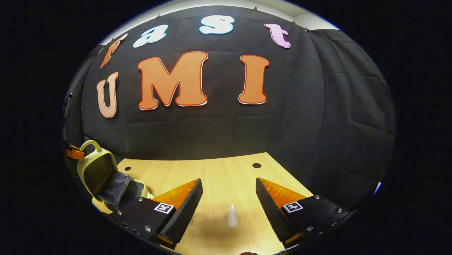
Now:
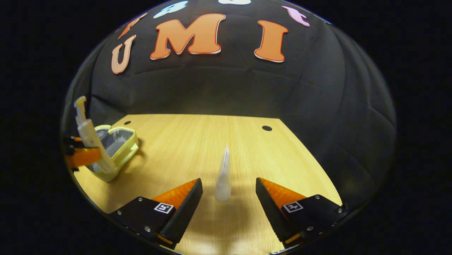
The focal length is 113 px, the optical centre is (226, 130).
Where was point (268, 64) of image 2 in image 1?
[251, 108]
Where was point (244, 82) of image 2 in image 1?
[231, 128]
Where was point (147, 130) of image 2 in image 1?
[151, 178]
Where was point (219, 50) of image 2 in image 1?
[205, 101]
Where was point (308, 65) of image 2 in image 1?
[288, 98]
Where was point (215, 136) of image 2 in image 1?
[214, 182]
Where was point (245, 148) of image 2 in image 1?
[242, 189]
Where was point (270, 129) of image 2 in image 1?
[260, 165]
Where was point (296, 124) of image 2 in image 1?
[283, 153]
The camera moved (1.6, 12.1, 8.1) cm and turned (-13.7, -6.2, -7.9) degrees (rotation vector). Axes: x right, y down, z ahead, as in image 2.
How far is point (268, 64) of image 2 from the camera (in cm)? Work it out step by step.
Match in image 1: (251, 108)
Lens distortion: too large to triangulate
Depth by eye: about 44.2 cm
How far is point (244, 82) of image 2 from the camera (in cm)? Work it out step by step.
Match in image 1: (231, 128)
Lens distortion: too large to triangulate
Depth by eye: about 50.9 cm
